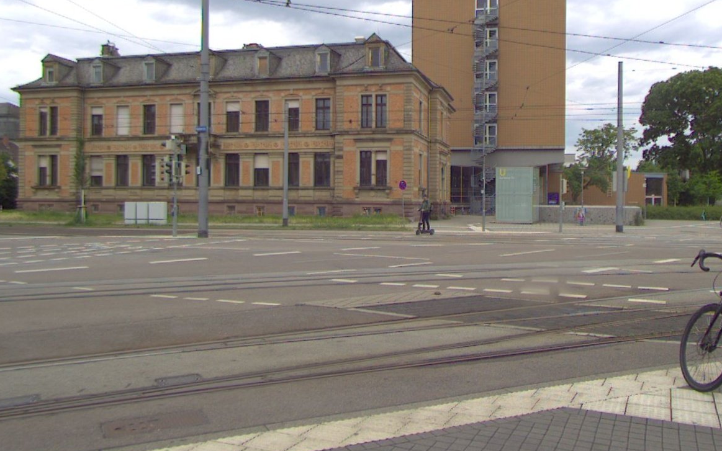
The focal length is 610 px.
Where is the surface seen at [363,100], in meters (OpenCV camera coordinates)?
(0.24, -9.14, 46.19)

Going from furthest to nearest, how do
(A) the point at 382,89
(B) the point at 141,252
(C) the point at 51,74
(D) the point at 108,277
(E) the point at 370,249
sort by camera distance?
1. (C) the point at 51,74
2. (A) the point at 382,89
3. (E) the point at 370,249
4. (B) the point at 141,252
5. (D) the point at 108,277

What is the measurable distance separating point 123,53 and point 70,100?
6452mm

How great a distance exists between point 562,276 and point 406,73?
35217mm

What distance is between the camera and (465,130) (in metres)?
71.3

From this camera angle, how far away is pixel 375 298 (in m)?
9.02

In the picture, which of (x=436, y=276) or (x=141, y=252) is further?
(x=141, y=252)

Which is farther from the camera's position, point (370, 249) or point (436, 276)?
point (370, 249)

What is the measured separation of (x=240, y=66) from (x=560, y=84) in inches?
1473

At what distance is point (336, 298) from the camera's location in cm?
879

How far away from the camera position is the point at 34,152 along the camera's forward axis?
54.7 m

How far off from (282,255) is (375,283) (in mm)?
5281

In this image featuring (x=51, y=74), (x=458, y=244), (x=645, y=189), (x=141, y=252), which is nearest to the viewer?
(x=141, y=252)

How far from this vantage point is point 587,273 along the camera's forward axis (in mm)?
12291

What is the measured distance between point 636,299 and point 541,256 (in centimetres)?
631

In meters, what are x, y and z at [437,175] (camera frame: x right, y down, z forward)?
(6.70, -4.16, 53.09)

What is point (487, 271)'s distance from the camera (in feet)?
41.8

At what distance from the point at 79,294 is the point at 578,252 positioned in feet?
42.6

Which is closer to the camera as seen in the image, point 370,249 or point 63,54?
point 370,249

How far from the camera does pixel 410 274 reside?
1202 centimetres

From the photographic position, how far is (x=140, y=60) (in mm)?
52081

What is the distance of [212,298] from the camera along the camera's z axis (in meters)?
9.07

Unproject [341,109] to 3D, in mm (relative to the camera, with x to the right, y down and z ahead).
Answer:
(-1495, -8517, 46447)
